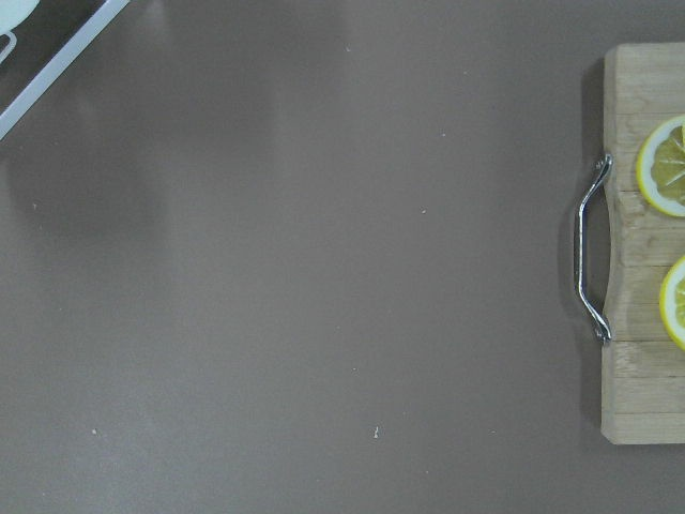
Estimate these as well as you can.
(1) How far is the spot at 73,193 from where the picture was taken?
Solution: 0.322 metres
(2) Looking at this photo, what's the depth of the spot at 213,252?
Solution: 0.321 metres
(3) Using depth, how far is the spot at 213,252 from the spot at 654,492?
Solution: 0.324 metres
(4) What's the z-distance of the spot at 654,492 from the camera?
Solution: 0.319 metres
(5) how far away is the spot at 338,377 from the camera in this shot
Solution: 0.323 metres
